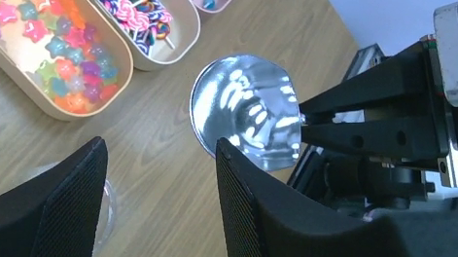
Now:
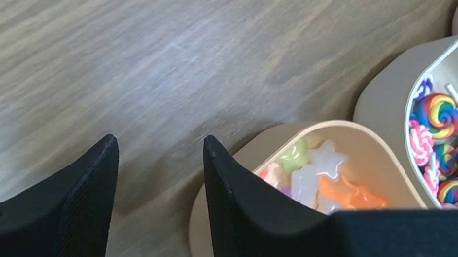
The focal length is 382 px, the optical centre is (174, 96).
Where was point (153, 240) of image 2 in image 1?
out of view
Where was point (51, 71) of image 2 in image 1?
out of view
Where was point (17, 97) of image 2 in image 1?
out of view
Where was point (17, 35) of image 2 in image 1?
out of view
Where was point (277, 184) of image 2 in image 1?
out of view
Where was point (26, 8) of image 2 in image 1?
out of view
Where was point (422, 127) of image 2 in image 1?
out of view
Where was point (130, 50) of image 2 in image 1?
out of view
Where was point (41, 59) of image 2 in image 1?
out of view
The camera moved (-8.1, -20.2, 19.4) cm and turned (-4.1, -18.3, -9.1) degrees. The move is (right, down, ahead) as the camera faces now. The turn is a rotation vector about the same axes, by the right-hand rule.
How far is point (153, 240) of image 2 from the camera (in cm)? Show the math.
Match in image 1: out of view, so can't triangulate
Depth by eye: about 18.5 cm
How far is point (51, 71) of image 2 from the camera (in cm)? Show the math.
Match in image 1: out of view, so can't triangulate
Depth by eye: about 17.7 cm
